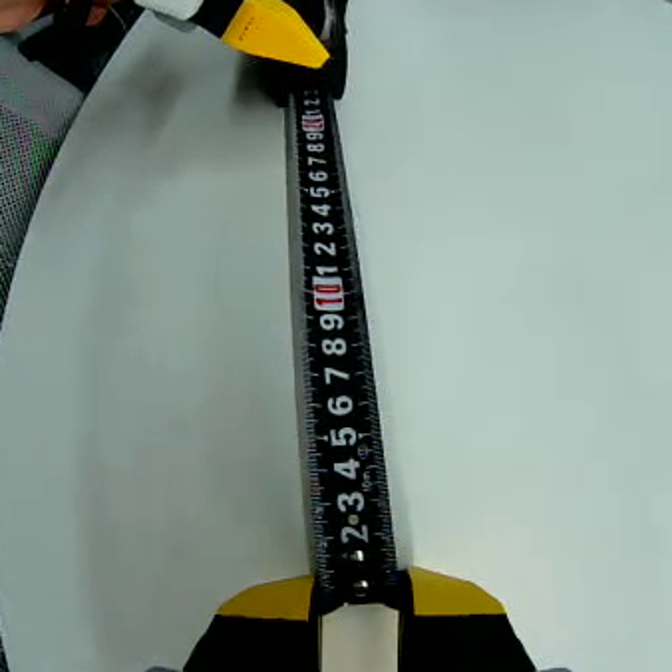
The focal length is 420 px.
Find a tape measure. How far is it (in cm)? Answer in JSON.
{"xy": [342, 444], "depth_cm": 12.0}
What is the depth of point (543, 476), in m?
0.13
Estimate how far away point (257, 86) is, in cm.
19.7
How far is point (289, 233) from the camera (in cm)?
15.8
